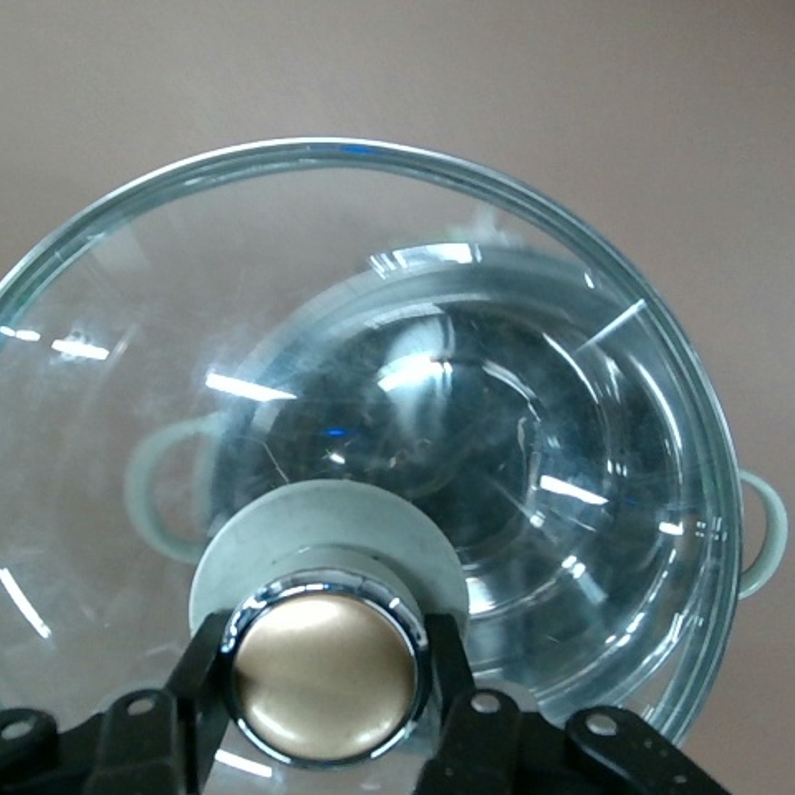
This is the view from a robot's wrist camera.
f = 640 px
The breadth of the brass-coloured knob is about 0.04 m.
The scene depth at the brass-coloured knob is 0.13 m.
The camera sees the lid at a depth of 0.20 m.
